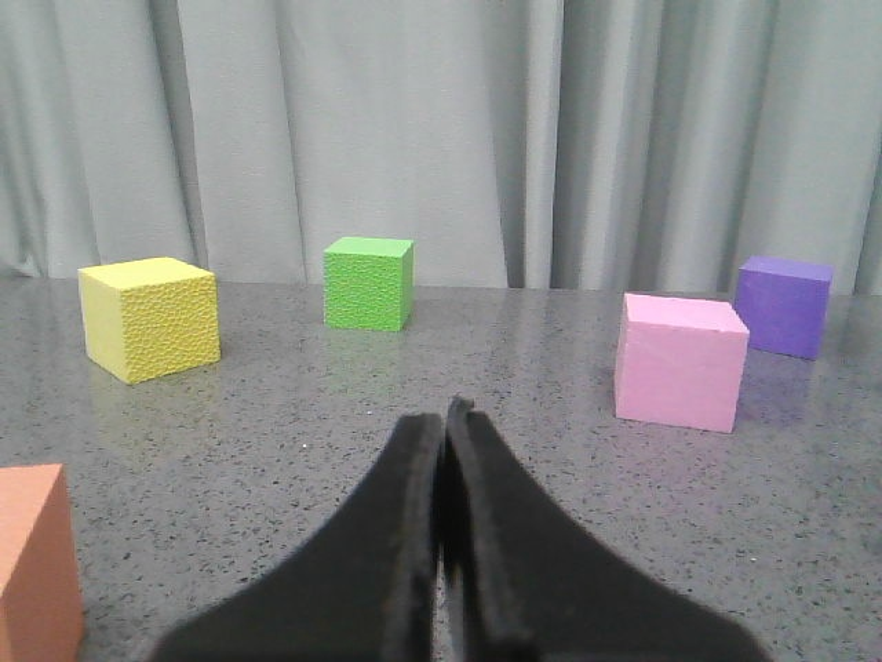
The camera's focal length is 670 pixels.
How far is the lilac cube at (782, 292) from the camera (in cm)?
51.7
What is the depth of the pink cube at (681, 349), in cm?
40.5
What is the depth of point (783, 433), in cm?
38.0
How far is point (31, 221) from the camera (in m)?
0.628
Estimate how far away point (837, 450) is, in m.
0.363
